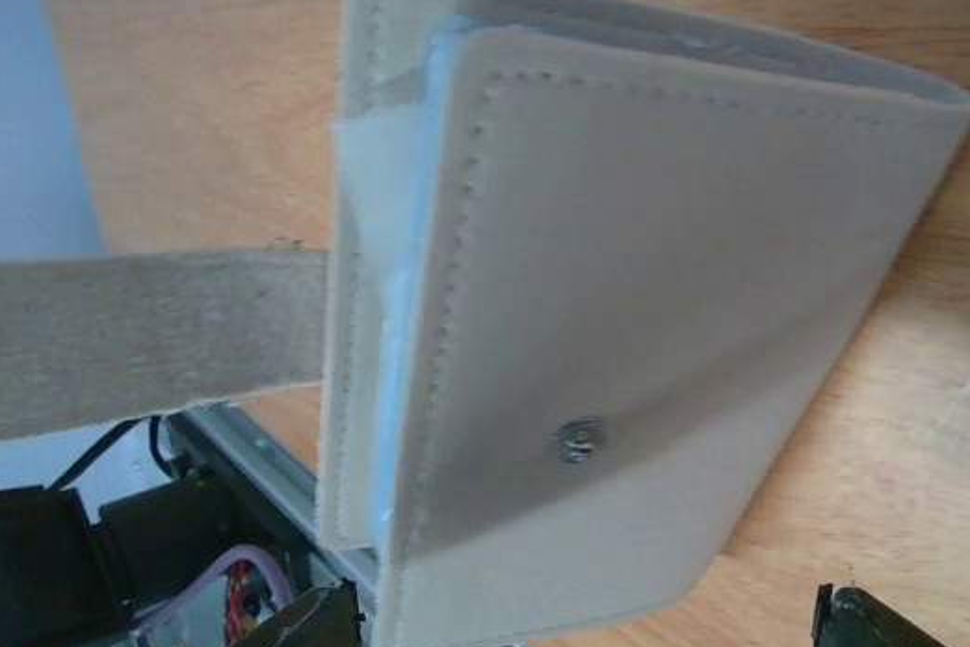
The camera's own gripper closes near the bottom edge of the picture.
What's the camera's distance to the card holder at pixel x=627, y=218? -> Approximately 0.080 m
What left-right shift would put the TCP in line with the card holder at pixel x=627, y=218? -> 0.004 m to the right
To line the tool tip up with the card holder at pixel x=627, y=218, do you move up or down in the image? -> Up
